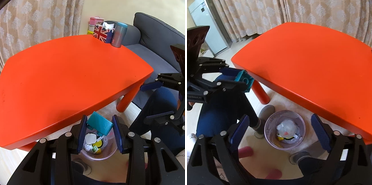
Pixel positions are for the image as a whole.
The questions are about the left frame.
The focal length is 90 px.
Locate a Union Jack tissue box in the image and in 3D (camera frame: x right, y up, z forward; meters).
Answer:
(103, 33), at (0.063, 0.368, 0.452)

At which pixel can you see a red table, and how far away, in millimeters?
(64, 79), 250 millimeters

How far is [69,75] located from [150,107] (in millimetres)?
345

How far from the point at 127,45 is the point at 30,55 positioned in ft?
2.457

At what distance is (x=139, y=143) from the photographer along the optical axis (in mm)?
57

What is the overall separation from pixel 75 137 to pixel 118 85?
222 mm

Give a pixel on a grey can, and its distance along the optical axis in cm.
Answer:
[119, 34], 40.4 cm

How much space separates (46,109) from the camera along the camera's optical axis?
18.7 cm

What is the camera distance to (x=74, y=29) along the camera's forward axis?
1113 mm

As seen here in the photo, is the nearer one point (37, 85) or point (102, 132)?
point (102, 132)

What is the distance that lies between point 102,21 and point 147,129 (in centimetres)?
168.8

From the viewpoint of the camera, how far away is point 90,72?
0.931ft

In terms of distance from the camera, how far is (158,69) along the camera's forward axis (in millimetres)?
488

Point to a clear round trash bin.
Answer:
(110, 154)

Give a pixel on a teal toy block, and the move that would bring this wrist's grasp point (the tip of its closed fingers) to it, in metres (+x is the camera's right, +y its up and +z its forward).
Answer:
(99,123), offset (-0.002, 0.002, -0.024)

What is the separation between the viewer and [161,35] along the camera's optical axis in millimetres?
557

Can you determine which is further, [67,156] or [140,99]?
[140,99]

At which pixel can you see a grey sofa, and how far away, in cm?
[160,37], 58.1 cm

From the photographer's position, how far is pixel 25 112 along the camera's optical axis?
0.170 m

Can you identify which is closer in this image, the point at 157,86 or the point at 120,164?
the point at 157,86

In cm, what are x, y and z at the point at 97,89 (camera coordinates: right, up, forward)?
(1.3, 0.8, 24.2)

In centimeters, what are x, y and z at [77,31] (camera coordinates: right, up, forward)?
(-26.0, 99.9, 117.2)

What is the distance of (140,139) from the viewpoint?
61 mm
